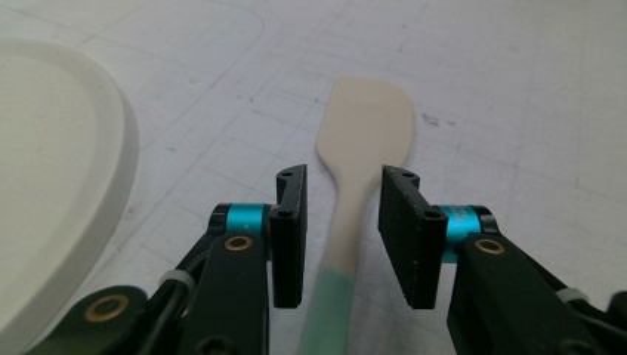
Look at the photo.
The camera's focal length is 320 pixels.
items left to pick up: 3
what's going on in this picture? a robot gripper with two black fingers is open over a cream and mint-green spatula on a white surface, with part of a round white object at the left.
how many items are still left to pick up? there are 3 items left to pick up.
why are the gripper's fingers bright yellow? they're not yellow, they're black
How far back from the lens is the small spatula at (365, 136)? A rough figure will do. approx. 15 cm
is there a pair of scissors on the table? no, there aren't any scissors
